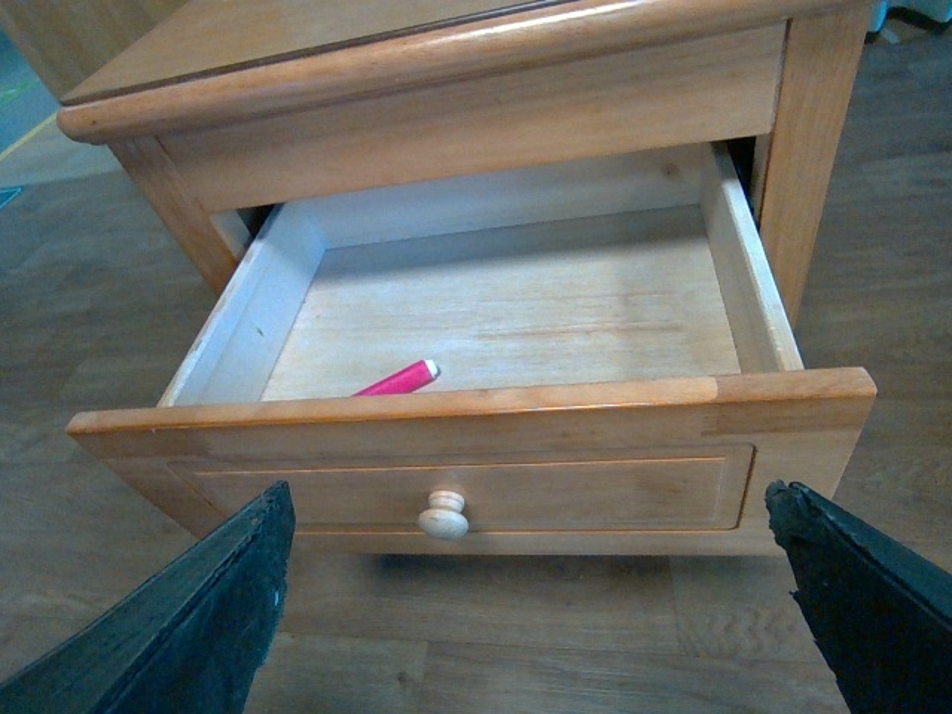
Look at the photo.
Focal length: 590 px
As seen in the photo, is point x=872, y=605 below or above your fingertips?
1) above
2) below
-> 2)
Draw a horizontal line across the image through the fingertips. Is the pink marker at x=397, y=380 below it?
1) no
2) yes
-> 1)
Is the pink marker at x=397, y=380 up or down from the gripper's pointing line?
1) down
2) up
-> 1)
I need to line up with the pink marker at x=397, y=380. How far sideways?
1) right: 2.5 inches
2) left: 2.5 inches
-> 2)
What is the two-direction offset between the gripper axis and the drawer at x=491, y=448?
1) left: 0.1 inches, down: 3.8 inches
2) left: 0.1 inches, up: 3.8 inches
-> 1)
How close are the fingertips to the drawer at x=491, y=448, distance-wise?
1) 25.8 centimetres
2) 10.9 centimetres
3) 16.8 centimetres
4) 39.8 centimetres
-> 3)
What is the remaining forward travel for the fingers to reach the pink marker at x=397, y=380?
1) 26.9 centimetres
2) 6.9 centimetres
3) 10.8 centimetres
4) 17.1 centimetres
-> 1)
